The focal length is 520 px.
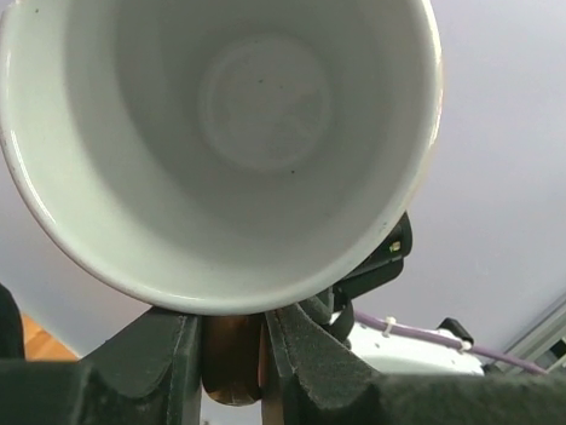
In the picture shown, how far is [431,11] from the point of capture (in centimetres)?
9.3

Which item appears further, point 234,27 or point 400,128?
point 234,27

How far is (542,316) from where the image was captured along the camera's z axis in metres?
0.79

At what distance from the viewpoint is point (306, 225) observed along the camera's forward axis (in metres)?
0.12

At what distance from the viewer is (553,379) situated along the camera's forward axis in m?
0.04

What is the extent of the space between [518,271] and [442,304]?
0.11 meters

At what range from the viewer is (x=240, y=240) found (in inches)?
4.82

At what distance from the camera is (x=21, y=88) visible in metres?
0.10

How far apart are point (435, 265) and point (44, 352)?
0.57m

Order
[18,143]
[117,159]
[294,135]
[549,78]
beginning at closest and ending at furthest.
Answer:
[18,143], [117,159], [294,135], [549,78]

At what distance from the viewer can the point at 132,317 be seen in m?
0.82

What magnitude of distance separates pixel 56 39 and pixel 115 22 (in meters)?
0.02

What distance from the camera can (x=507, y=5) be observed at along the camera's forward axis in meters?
0.68

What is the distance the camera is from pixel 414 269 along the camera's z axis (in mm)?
774

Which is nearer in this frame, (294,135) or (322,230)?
(322,230)

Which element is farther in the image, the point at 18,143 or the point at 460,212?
the point at 460,212

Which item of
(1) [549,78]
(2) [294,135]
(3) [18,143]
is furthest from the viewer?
(1) [549,78]

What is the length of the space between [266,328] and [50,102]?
0.207 ft

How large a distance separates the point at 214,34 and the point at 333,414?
4.44 inches

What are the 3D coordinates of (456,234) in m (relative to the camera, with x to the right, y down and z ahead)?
(0.242, 0.031, 0.760)

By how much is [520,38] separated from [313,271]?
0.70 meters

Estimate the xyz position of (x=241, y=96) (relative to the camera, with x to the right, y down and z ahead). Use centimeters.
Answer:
(-1.2, -3.2, 14.5)

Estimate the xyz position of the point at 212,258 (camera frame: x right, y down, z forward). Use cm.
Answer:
(-1.6, 1.0, 11.4)
